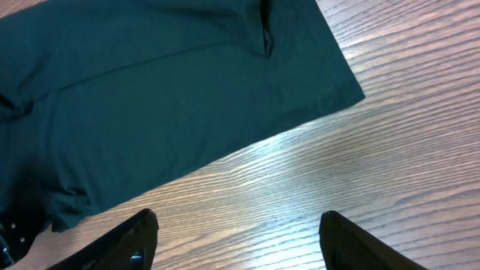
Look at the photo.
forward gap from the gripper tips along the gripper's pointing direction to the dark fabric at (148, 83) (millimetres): 239
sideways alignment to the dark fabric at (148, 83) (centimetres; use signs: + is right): -12
